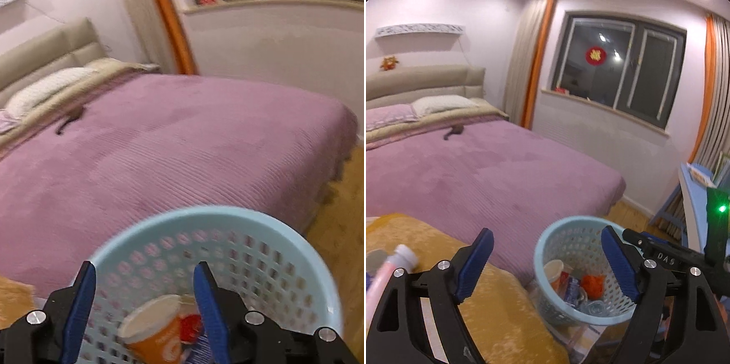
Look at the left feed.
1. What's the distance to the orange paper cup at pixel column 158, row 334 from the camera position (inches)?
11 inches
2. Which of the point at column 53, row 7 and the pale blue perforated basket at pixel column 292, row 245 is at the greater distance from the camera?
the point at column 53, row 7
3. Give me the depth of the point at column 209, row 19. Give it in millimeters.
1708 millimeters
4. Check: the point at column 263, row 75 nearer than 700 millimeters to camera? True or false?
false
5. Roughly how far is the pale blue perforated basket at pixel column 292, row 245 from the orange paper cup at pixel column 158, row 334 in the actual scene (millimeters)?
203 millimeters
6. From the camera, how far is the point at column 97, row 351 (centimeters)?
23 centimeters
